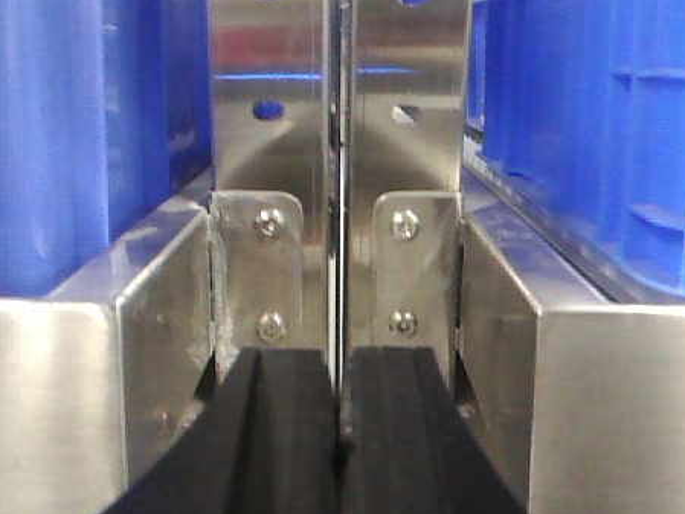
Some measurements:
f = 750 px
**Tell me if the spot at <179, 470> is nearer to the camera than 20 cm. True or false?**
True

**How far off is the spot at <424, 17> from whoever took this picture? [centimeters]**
29.1 cm

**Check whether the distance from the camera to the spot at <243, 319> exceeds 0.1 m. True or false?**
True

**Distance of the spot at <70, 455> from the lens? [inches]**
8.4 in

